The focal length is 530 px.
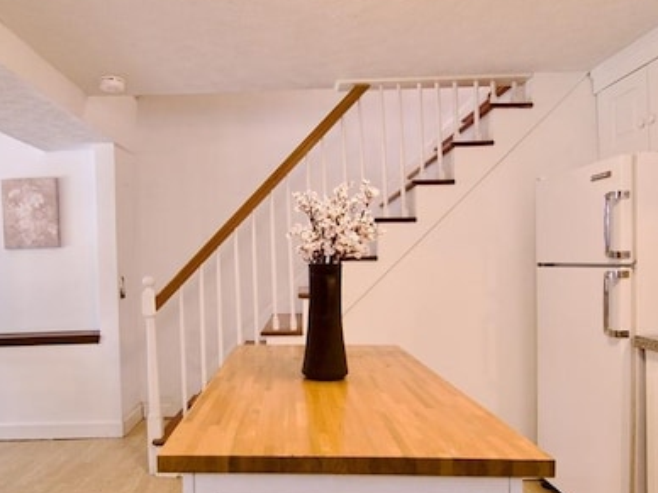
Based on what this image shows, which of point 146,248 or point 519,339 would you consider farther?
point 146,248

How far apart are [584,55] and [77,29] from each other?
98.7 inches

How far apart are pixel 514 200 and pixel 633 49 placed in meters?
0.89

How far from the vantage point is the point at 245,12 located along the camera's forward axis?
228 cm

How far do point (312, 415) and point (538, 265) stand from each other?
6.76ft

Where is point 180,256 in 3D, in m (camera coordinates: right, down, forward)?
(-1.18, 0.08, 4.10)

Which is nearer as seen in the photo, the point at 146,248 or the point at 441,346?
the point at 441,346

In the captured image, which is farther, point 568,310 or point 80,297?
point 80,297

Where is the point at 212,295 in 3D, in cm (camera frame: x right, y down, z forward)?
(-91, 38, 404)

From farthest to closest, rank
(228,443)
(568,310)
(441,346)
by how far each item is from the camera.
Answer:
(441,346), (568,310), (228,443)

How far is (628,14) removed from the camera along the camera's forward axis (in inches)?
100

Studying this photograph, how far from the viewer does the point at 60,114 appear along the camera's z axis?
290cm

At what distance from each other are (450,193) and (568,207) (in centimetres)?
69

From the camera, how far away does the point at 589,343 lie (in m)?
2.50

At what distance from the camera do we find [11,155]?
3789mm

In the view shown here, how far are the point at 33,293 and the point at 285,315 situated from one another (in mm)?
1995

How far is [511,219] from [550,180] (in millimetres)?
446

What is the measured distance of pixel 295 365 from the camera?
6.15 feet

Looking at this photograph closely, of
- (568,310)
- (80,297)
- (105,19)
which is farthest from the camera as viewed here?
(80,297)

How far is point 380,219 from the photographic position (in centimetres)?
314

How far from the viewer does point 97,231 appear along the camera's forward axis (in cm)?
365

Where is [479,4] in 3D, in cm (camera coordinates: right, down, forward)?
(60, -98, 235)

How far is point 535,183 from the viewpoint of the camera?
3230 millimetres
